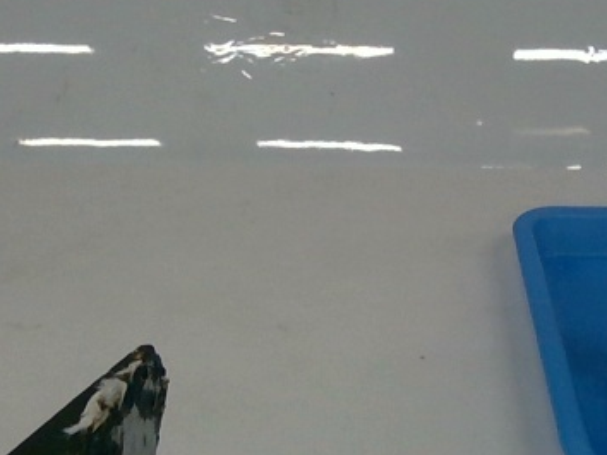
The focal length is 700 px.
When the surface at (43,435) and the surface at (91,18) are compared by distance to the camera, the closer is the surface at (43,435).
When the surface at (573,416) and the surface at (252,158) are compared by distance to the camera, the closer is the surface at (573,416).
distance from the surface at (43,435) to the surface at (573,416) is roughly 29.5 centimeters
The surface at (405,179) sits 62.6 centimeters from the camera.
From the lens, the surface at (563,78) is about 62.4 centimeters away.
